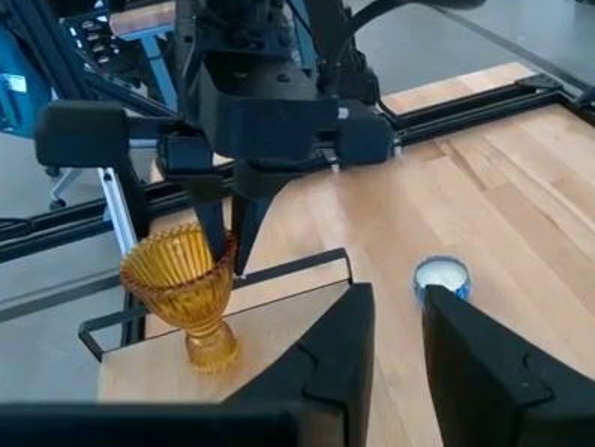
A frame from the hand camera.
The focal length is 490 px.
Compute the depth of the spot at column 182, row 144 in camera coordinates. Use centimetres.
26.2
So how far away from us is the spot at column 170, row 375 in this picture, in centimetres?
36.1
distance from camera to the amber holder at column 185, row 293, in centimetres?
28.8
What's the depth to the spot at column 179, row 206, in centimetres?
78.5
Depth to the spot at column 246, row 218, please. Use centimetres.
29.8
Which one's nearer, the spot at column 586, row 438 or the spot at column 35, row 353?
spot at column 586, row 438
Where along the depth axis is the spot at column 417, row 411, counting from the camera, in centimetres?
44.5
